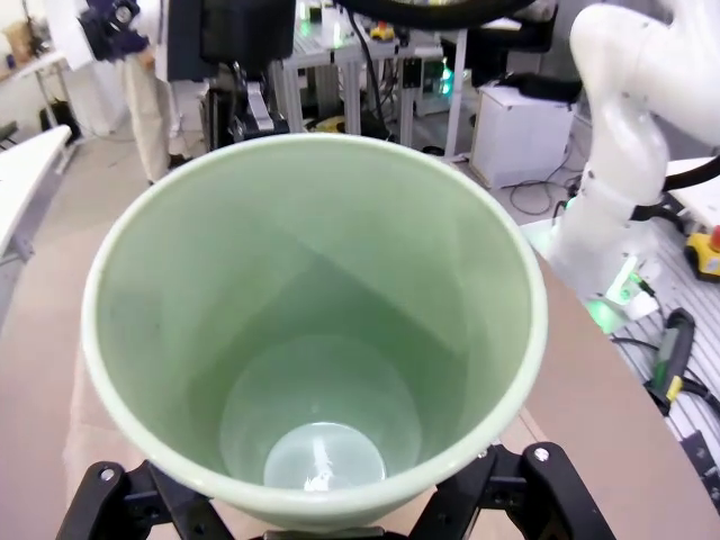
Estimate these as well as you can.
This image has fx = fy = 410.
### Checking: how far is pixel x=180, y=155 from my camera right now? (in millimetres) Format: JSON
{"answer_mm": 2315}

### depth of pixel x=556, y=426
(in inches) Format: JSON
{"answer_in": 10.8}

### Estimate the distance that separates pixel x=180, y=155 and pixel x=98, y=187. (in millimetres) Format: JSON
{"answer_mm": 569}

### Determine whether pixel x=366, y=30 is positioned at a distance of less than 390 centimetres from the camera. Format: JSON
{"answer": true}

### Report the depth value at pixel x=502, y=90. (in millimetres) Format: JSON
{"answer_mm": 1769}

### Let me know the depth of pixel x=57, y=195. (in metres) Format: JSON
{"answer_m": 2.162}

